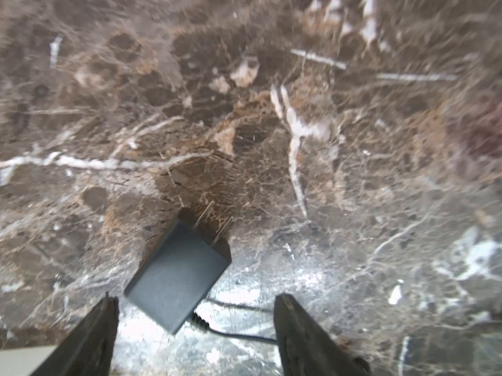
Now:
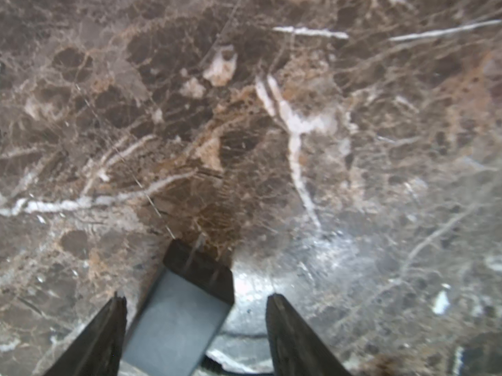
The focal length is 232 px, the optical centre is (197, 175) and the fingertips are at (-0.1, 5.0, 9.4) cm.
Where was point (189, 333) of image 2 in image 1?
[188, 284]
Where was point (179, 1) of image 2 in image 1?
[220, 15]
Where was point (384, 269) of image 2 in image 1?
[353, 260]
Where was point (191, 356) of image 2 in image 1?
[188, 301]
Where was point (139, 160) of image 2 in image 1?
[165, 136]
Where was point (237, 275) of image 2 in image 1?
[232, 247]
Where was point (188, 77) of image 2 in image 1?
[218, 75]
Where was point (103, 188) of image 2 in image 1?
[130, 154]
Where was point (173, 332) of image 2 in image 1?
[176, 278]
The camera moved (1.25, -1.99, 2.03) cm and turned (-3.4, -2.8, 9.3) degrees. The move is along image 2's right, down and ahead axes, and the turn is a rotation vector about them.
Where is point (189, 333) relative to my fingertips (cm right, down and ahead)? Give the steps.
In image 1: (188, 284)
Lens distortion: small
Corrected for the turn = (188, 284) rotated by (3.4, 2.8, -9.3) degrees = (216, 267)
Parallax in y = 267 - 333 = -66 px
Pixels from centre = 267 - 175 = 92 px
Depth = (focal length · move down - pixels from centre · move ahead) / parallax = (232 · (-1.99) - 92 · 2.03) / (-66) = (-461.68 - 186.76) / (-66) = -648.44 / (-66) = 9.8 cm
Right of the camera ≈ -0.3 cm
Down from the camera ≈ 6.3 cm
Offset = (right, down, depth) - fingertips = (-0.3, 6.3, 9.8) - (-0.1, 5.0, 9.4) = (-0.2, 1.3, 0.4) cm
If I closed now, would that point be between the fingertips? maybe
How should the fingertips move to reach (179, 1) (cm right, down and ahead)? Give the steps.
In image 1: (220, 15)
Lens distortion: small, but non-square pixels can throw off triangulation
Depth by eye ≈ 10.0 cm
Right of the camera ≈ -0.8 cm
Down from the camera ≈ -7.1 cm
Offset = (right, down, depth) - fingertips = (-0.8, -7.1, 10.0) - (-0.1, 5.0, 9.4) = (-0.7, -12.1, 0.6) cm
If I closed now, would that point be between the fingertips? no
